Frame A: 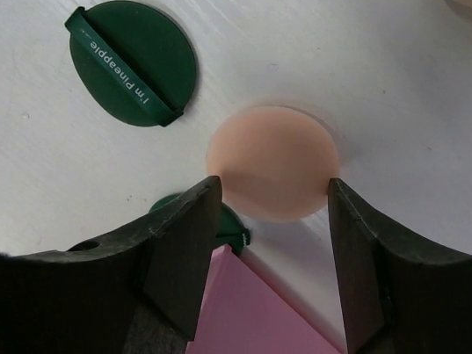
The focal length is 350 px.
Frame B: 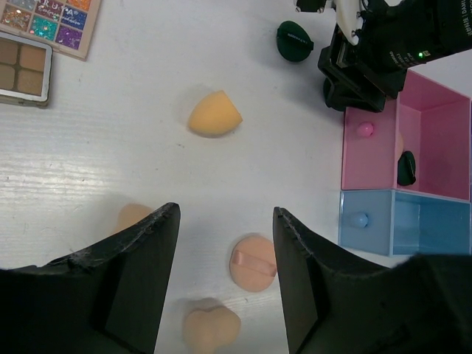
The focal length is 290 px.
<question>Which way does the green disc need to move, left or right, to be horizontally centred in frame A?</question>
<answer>right</answer>
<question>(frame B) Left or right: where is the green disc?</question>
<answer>right</answer>
